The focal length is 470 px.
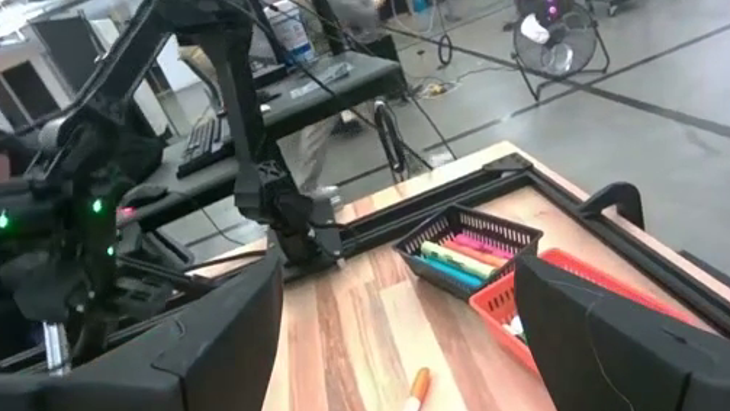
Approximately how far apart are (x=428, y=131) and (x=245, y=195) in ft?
9.443

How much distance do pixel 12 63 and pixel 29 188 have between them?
14.751ft

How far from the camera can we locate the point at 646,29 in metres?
3.619

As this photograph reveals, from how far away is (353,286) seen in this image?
65.8 cm

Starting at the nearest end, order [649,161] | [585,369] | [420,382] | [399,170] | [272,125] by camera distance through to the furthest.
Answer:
[585,369] < [420,382] < [272,125] < [399,170] < [649,161]

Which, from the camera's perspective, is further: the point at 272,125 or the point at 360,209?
the point at 272,125

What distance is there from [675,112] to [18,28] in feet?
16.049

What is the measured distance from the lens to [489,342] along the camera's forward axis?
0.495 metres

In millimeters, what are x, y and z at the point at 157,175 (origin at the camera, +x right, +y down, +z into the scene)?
(-560, -82, 1246)

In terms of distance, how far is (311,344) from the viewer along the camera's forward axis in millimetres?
584

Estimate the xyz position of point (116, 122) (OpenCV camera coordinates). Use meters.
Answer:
(-0.266, -0.088, 0.491)

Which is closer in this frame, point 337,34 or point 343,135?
point 337,34

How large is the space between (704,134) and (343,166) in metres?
2.050

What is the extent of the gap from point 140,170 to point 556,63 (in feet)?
9.783

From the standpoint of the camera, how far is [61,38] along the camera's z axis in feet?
11.685

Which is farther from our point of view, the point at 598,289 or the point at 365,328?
the point at 365,328

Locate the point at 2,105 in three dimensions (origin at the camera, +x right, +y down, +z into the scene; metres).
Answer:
(-3.021, -0.832, 3.766)

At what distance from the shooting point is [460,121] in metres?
3.402

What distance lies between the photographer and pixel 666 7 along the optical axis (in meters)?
3.871

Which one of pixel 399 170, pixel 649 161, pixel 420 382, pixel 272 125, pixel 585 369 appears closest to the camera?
pixel 585 369

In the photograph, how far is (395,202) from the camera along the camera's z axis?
0.810m

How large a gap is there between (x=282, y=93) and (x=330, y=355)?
867mm

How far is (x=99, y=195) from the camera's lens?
48.4cm
